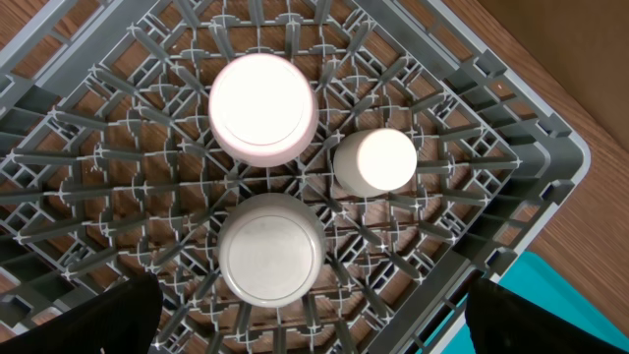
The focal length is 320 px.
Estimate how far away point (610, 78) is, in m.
0.372
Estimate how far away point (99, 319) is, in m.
0.069
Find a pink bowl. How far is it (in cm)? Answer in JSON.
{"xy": [262, 98], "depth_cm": 29.9}
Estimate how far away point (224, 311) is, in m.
0.383
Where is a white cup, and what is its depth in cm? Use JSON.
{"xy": [376, 153], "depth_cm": 29.0}
